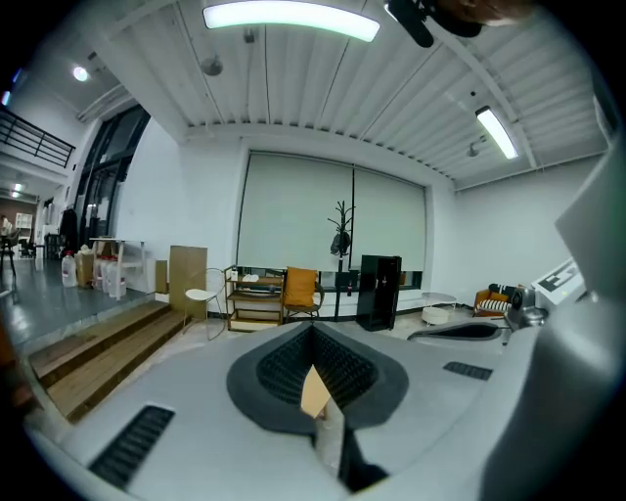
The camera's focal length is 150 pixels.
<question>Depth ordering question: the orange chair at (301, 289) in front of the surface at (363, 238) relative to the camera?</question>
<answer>yes</answer>
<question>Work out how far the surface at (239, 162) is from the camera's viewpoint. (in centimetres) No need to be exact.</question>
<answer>193 centimetres</answer>
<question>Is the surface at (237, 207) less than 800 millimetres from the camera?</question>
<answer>no</answer>
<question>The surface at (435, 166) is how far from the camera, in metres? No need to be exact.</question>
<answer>2.42 metres</answer>
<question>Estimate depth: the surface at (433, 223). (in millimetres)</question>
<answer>2594 millimetres</answer>
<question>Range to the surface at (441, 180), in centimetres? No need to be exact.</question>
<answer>261 centimetres</answer>
